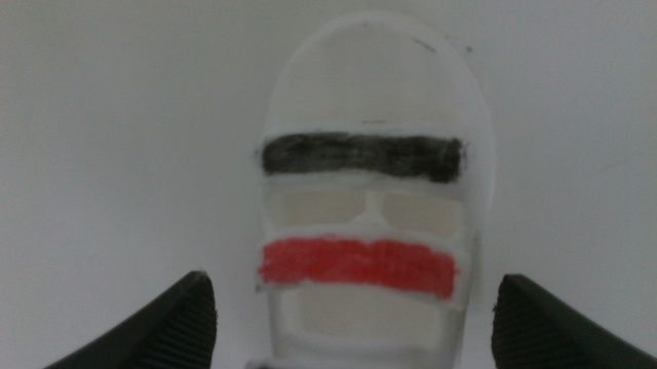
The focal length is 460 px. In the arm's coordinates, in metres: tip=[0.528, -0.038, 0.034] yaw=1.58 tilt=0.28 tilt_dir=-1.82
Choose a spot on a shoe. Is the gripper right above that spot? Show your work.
Shoe: at (364, 134)
Going straight down, the gripper lands at: (360, 294)
Error right in the picture ≈ -0.003 m
Error up in the picture ≈ 0.042 m
Picture right, in the arm's axes = (cos(yaw), sin(yaw)) = (cos(1.58), sin(1.58)) = (-0.009, 1.000)
Picture up, in the arm's axes = (-sin(yaw), cos(yaw)) = (-1.000, -0.009)
Move = error right · picture right + error up · picture up = -0.003 · (-0.009, 1.000) + 0.042 · (-1.000, -0.009) = (-0.042, -0.003) m
New position = tip + move = (0.528, -0.038) + (-0.042, -0.003) = (0.486, -0.041) m
Distance to move = √((-0.042)² + (-0.003)²) = 0.042 m
Lined up (within 0.02 m)? 0.042 ≥ 0.02, so no
